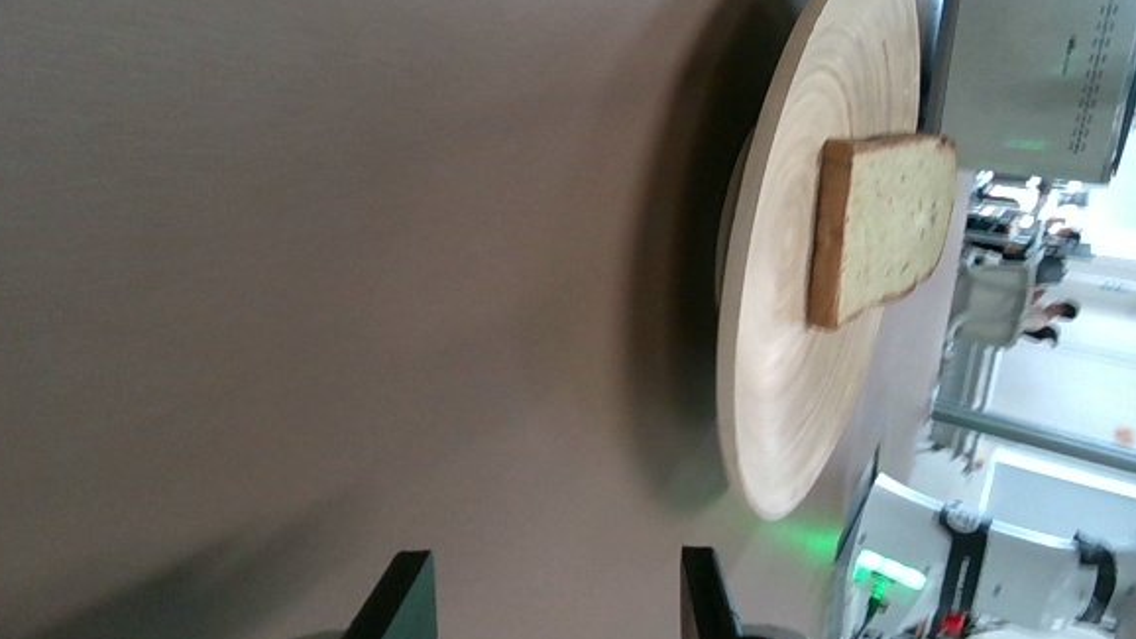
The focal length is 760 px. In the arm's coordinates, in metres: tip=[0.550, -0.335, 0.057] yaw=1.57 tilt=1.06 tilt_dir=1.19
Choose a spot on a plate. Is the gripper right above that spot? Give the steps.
Plate: pixel (791, 390)
Where the gripper would land: (363, 497)
Error right in the image ≈ 0.266 m
Error up in the image ≈ -0.099 m, ignoring height (the point only appears above the landing spot because of the viewpoint)
Image right, in the arm's axes = (cos(yaw), sin(yaw)) = (cos(1.57), sin(1.57)) = (0.001, 1.000)
Image up, in the arm's axes = (-sin(yaw), cos(yaw)) = (-1.000, 0.001)
Move = error right × image right + error up × image up = 0.266 × (0.001, 1.000) + (-0.099) × (-1.000, 0.001) = (0.099, 0.266) m
New position = tip + move = (0.550, -0.335) + (0.099, 0.266) = (0.649, -0.069) m
Length of the move = √(0.099² + 0.266²) = 0.284 m
Lined up (within 0.02 m)? 0.284 ≥ 0.02, so no
